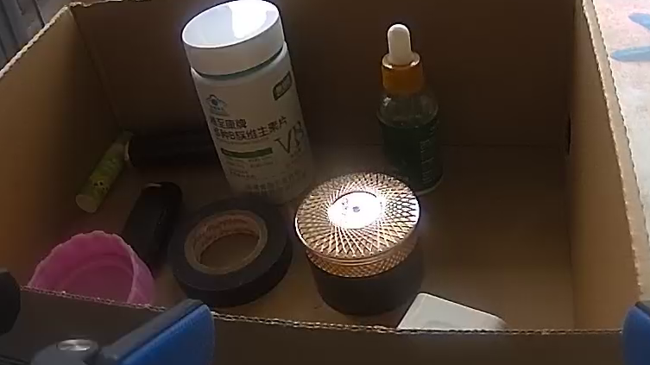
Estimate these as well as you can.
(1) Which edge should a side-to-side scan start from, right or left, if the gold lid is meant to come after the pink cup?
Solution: left
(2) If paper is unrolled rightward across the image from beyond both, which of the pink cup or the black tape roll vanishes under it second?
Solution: the black tape roll
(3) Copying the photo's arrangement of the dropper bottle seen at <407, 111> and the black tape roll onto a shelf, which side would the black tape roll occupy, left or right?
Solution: left
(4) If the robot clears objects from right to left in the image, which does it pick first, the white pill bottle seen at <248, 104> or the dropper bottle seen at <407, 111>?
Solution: the dropper bottle
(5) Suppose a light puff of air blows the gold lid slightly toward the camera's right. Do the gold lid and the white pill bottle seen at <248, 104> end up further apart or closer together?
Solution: further apart
